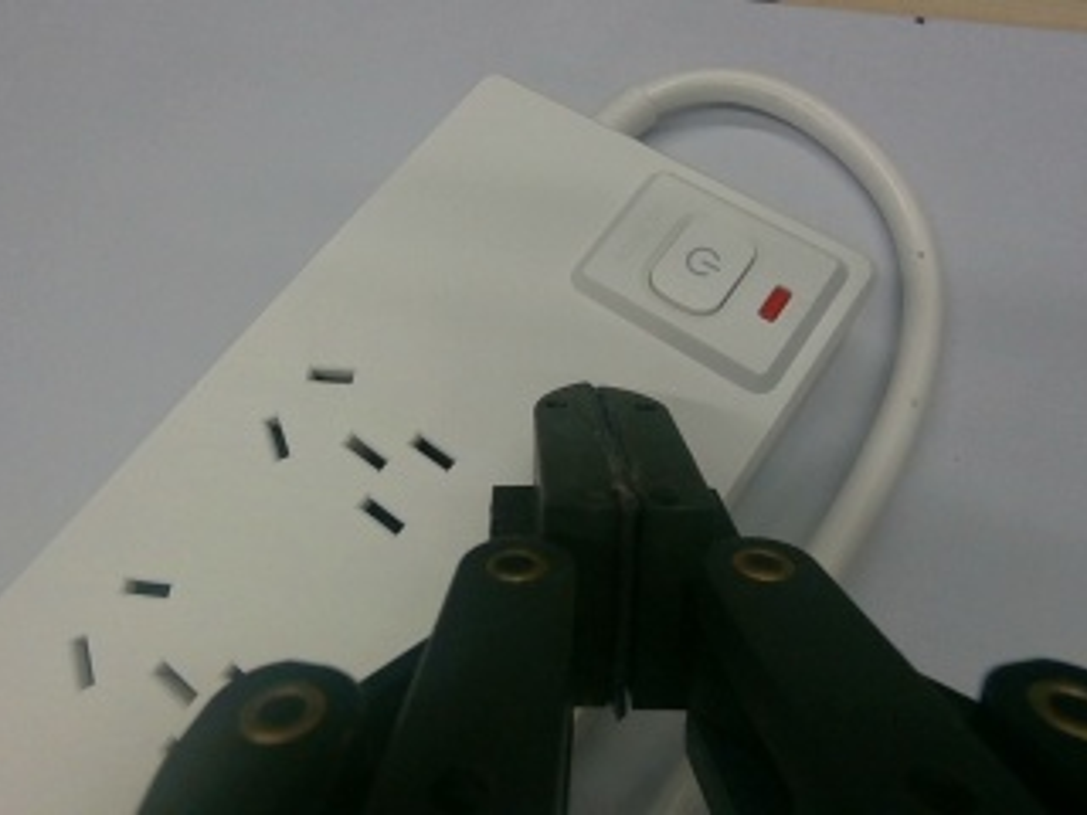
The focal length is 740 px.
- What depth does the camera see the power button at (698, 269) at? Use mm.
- 122mm
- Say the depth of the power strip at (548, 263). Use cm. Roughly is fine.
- 13cm
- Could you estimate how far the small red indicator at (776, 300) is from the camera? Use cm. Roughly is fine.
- 12cm
